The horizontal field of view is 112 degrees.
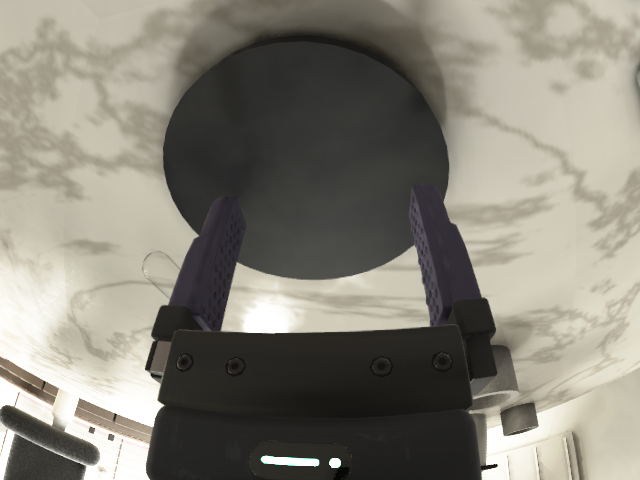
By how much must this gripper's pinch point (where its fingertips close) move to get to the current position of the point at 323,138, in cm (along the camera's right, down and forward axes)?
(0.0, -3.0, 0.9)

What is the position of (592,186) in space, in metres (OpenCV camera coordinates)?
(0.191, -0.038, 0.171)

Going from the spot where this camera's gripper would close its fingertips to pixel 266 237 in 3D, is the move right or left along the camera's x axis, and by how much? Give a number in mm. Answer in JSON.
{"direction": "left", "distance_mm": 33}

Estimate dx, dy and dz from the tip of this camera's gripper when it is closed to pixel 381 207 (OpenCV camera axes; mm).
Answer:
(30, -3, 36)

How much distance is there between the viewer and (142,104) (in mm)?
153

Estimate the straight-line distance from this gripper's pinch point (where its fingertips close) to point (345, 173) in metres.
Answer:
0.029

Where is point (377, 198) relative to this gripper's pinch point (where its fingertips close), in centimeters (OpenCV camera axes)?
(2.7, -0.7, 3.2)

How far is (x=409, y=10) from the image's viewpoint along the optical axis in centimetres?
11.5

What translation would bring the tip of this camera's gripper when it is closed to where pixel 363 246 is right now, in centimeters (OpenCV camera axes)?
(2.4, 1.8, 5.9)

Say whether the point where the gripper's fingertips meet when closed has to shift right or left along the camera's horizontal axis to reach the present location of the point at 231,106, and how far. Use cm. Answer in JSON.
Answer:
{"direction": "left", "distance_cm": 4.0}

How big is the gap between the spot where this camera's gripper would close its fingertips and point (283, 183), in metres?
0.036

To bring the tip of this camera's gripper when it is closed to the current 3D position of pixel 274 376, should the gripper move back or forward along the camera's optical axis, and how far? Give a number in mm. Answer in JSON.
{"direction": "back", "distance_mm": 65}

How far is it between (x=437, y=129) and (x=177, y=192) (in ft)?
0.451

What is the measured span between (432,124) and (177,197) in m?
0.138

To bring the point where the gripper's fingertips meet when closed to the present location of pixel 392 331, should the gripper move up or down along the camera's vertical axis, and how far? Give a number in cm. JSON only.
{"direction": "down", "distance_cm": 3.4}

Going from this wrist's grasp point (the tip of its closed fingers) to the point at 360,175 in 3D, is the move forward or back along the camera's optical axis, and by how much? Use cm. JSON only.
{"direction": "forward", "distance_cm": 2.2}

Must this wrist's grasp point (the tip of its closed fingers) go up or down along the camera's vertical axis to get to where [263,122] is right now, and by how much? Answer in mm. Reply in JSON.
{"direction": "up", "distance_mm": 37}

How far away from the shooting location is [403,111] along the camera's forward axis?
129mm

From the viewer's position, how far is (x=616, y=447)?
3.937 ft

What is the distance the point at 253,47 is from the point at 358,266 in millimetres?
140
